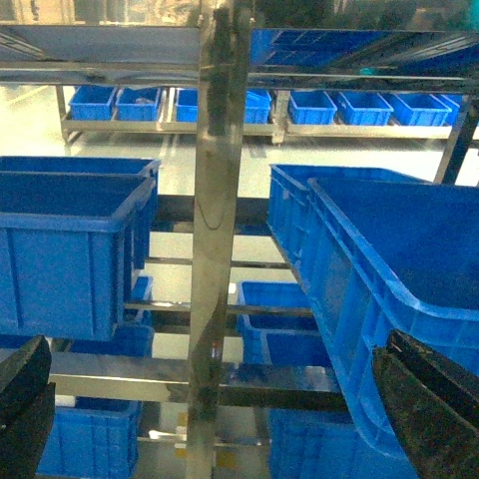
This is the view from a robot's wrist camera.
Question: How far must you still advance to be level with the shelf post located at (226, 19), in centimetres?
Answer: Looks like 25.9 cm.

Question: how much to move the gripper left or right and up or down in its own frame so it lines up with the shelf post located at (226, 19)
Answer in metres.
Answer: It's 0.024 m right and 0.067 m up.

